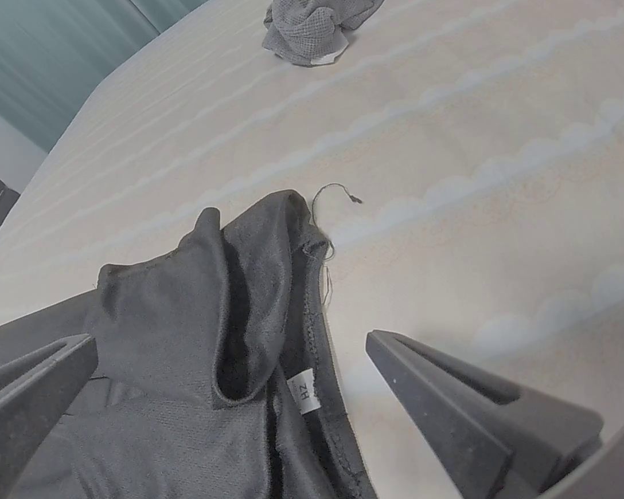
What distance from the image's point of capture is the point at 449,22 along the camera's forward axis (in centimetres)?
21.9

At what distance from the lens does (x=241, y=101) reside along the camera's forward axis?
29.6 cm

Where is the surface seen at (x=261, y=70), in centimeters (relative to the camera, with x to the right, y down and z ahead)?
(-5.1, -21.4, 31.4)

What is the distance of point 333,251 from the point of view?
174 millimetres

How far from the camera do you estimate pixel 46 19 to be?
3.019 feet

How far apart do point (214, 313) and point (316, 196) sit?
0.320 ft

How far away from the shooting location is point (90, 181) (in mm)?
407

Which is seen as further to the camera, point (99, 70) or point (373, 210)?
point (99, 70)

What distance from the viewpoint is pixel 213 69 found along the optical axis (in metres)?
0.393

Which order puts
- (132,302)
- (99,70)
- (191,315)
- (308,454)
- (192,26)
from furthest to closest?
(99,70)
(192,26)
(132,302)
(191,315)
(308,454)

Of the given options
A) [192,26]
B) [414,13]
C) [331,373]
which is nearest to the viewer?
[331,373]

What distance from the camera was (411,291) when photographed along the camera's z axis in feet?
0.487

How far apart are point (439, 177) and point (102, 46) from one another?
1.939 meters

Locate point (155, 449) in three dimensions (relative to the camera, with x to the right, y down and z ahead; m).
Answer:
(-0.076, 0.114, 0.136)

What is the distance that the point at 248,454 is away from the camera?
0.123 metres

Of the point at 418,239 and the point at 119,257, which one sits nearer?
the point at 418,239

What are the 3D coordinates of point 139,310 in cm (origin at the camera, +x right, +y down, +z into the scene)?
(-11.9, 4.8, 18.8)

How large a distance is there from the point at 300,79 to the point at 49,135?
8.665 feet

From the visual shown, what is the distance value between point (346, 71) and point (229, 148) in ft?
0.430

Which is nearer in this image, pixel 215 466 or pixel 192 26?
pixel 215 466

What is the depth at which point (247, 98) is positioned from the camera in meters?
0.295

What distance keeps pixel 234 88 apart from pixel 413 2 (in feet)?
0.761

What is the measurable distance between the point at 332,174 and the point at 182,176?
16.7 centimetres
